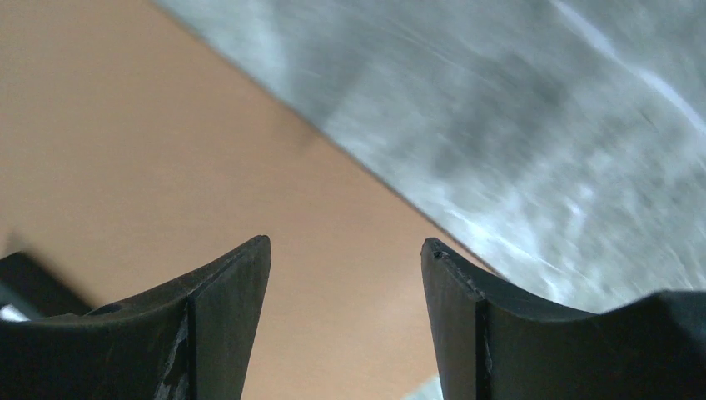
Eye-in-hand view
- I want the one farther from the camera, the spot at pixel x=373, y=274 or the spot at pixel x=435, y=307.
- The spot at pixel x=373, y=274
- Nearer to camera: the spot at pixel x=349, y=217, or the spot at pixel x=586, y=100?
- The spot at pixel x=586, y=100
- depth of the spot at pixel x=471, y=150
- 6.5 inches
- How far away does the spot at pixel x=184, y=209 sit from the point where this was shot?
- 8.8 inches
